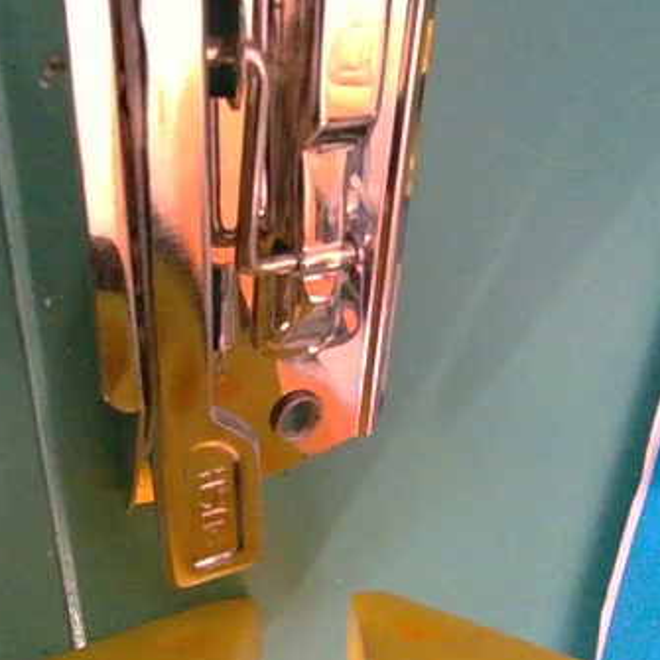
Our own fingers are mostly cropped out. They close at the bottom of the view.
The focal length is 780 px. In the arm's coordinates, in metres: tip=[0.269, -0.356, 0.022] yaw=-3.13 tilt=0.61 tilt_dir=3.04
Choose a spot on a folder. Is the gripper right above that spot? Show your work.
Folder: at (530, 264)
Spot straight below the gripper: (281, 612)
Gap right in the image ≈ 0.034 m
Gap up in the image ≈ 0.039 m
Image right, in the arm's axes = (cos(yaw), sin(yaw)) = (cos(-3.13), sin(-3.13)) = (-1.000, -0.012)
Image up, in the arm's axes = (-sin(yaw), cos(yaw)) = (0.012, -1.000)
Move = gap right × image right + gap up × image up = 0.034 × (-1.000, -0.012) + 0.039 × (0.012, -1.000) = (-0.034, -0.039) m
Target = tip + move = (0.269, -0.356) + (-0.034, -0.039) = (0.235, -0.395) m
Distance to move = √((-0.034)² + (-0.039)²) = 0.052 m
Lined up (within 0.02 m)? 0.052 ≥ 0.02, so no
